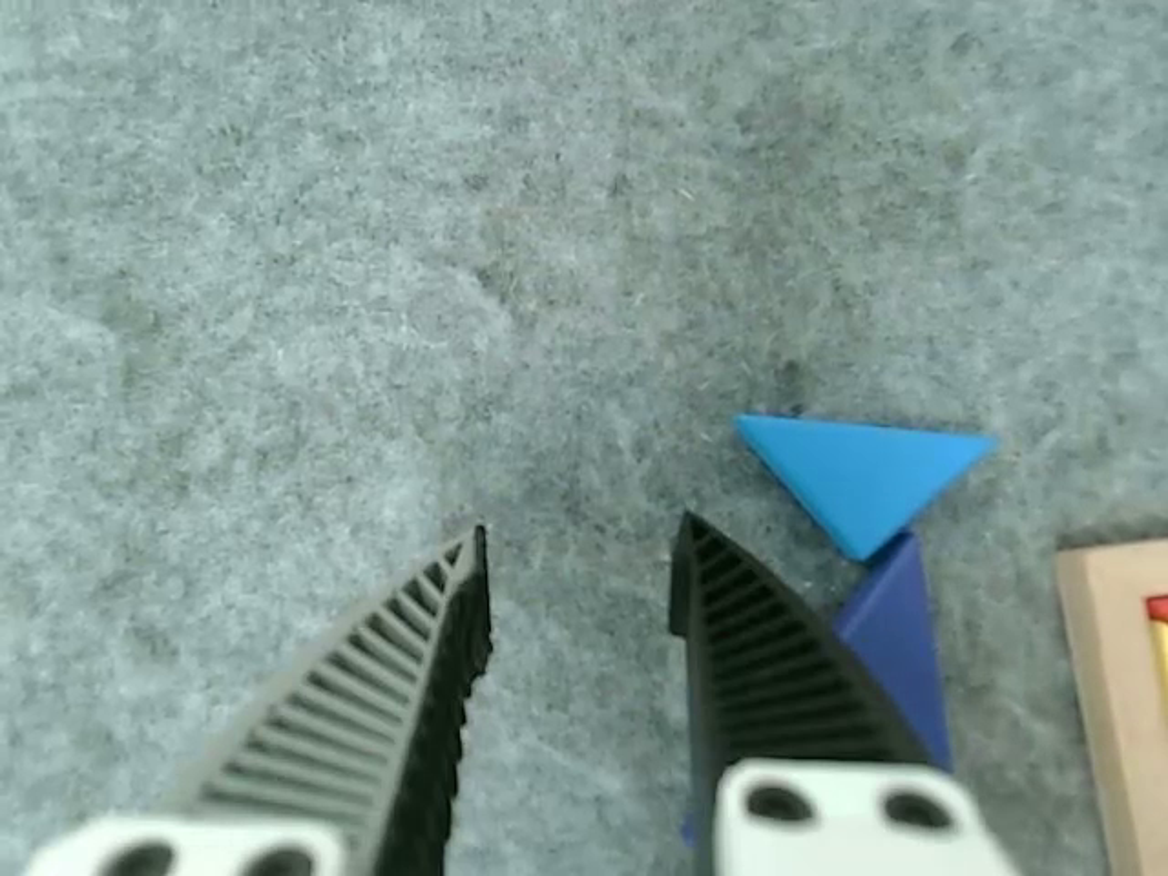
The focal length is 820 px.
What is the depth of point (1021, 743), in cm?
15.2
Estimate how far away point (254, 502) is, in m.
0.154
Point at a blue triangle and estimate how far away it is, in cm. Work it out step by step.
Pixel: (862, 479)
Endpoints: (855, 557), (867, 426)
Apparent size = √((867 − 855)² + (557 − 426)²) = 132 px
Physical size ≈ 2.4 cm
Distance from the camera = focal length × physical size ÷ apparent size = 820 × 2.4 ÷ 132 = 14.9 cm
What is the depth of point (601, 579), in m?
0.153
